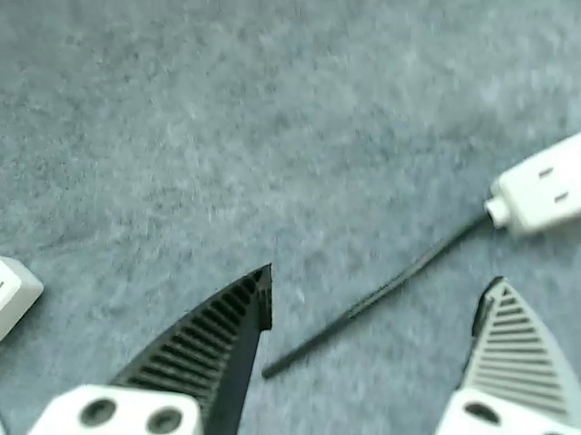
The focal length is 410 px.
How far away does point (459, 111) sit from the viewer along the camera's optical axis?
0.670 ft

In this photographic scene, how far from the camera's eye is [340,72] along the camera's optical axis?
0.219 m

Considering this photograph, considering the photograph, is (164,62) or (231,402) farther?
(164,62)

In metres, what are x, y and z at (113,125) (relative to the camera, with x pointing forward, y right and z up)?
(0.239, -0.102, 0.053)

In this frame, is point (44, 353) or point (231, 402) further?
point (44, 353)

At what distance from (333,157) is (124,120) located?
12.3 centimetres

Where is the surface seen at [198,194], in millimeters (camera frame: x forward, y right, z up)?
(223, -50, 12)

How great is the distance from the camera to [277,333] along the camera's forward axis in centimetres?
20.4

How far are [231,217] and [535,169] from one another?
144 millimetres

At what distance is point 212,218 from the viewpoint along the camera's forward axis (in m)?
0.219

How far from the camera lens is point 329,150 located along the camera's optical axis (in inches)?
8.41

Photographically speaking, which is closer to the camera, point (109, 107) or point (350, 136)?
point (350, 136)

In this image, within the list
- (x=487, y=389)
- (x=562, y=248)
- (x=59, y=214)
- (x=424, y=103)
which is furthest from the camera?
(x=59, y=214)

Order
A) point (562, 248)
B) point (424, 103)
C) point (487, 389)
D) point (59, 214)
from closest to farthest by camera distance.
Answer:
point (487, 389), point (562, 248), point (424, 103), point (59, 214)

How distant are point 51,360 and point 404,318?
7.43 inches

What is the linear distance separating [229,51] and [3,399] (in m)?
0.231

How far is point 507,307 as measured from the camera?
0.327ft

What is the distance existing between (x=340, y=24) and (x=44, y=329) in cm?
23.4

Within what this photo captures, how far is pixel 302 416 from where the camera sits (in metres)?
0.196

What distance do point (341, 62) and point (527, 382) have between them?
0.183 meters

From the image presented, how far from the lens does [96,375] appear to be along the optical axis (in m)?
0.218

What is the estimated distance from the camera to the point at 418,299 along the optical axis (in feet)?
0.641

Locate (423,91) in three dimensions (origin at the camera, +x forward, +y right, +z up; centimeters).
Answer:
(20.9, 6.8, 6.4)
